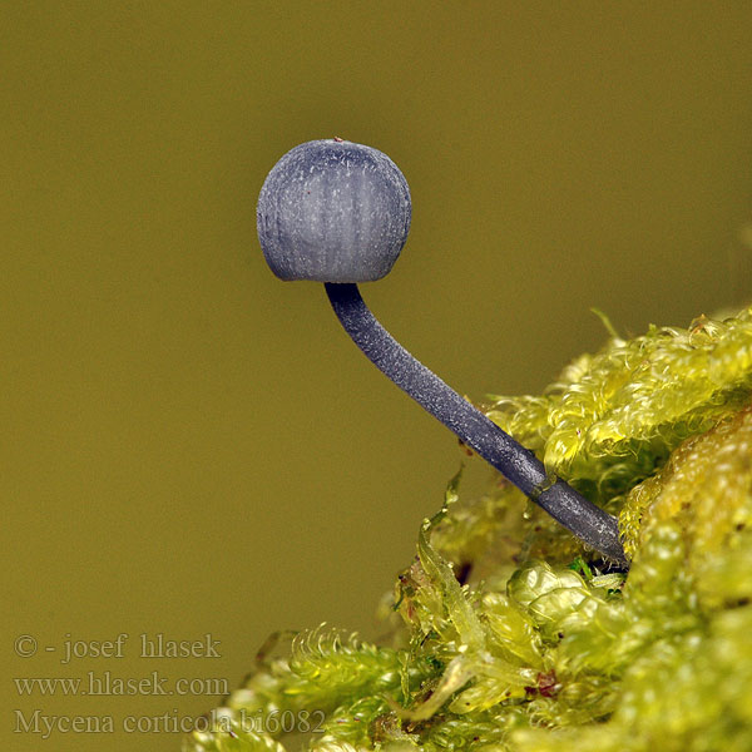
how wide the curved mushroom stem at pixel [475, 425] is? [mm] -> 1 mm
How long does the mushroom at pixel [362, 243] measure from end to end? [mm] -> 17 mm
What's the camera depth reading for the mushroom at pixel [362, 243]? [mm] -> 40 mm
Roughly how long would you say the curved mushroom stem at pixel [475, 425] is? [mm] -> 14 mm
